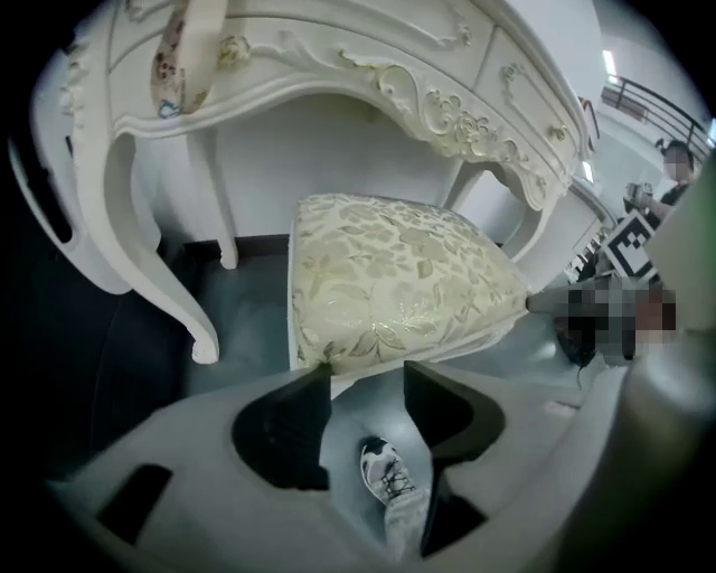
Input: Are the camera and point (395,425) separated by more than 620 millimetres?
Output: no
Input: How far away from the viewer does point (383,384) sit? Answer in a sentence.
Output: It's about 465 millimetres away.
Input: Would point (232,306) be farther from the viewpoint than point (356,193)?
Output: no
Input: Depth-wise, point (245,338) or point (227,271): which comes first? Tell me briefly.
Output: point (245,338)
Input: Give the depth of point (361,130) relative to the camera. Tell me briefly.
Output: About 427 millimetres from the camera.
